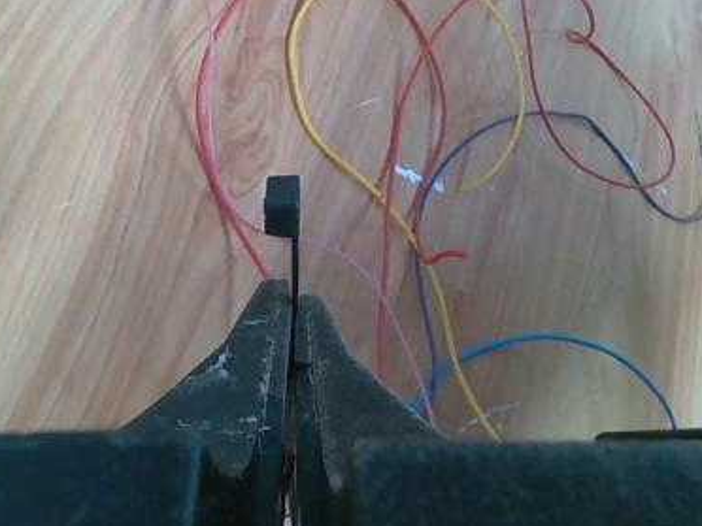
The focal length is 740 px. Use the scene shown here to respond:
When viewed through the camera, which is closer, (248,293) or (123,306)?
(123,306)

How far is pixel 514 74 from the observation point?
32.1cm

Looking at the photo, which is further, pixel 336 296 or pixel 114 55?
pixel 336 296

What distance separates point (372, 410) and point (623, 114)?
32.6cm

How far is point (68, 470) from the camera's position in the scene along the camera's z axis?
34 mm

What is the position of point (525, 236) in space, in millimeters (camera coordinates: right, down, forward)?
(71, -11, 308)

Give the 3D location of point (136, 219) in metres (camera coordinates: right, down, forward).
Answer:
(-0.060, -0.012, 0.202)

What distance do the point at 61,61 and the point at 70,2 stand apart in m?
0.018

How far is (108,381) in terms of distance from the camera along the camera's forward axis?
0.192 m

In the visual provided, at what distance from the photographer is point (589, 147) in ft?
1.144

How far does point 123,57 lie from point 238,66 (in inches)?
1.54

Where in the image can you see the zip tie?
[282, 210]

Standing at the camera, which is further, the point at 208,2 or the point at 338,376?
the point at 208,2

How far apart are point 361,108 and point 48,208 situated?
4.67 inches

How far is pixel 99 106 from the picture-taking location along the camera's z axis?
199mm

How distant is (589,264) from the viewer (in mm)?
333

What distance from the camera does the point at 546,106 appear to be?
0.332m

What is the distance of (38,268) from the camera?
0.184m
